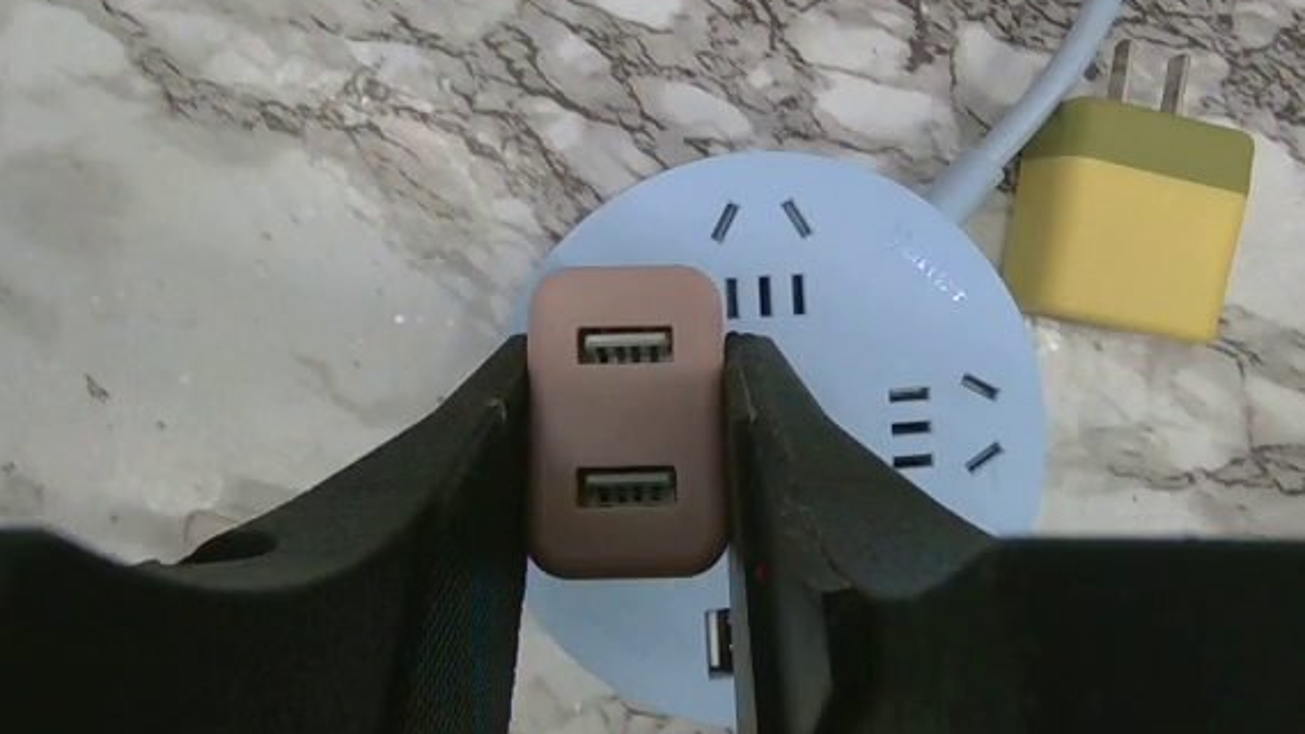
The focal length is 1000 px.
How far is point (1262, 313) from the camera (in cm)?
23.0
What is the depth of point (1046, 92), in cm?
21.3
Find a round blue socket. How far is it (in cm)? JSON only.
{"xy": [858, 280], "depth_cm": 18.8}
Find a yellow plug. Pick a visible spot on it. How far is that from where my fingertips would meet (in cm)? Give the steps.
Where the fingertips would meet: at (634, 358), depth: about 14.9 cm
Yellow plug: at (1122, 235), depth: about 20.0 cm
Ahead = object depth - fingertip depth = 20.0 - 14.9 = 5.1 cm
Right of the fingertips: about 9.6 cm
Down from the fingertips: about -1.8 cm
Straight-line distance = sqrt(ahead^2 + right^2 + down^2) = sqrt(5.1^2 + 9.6^2 + (-1.8)^2) = 11.0 cm
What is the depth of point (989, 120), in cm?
22.3
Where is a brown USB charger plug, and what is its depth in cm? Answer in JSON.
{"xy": [622, 326], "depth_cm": 13.2}
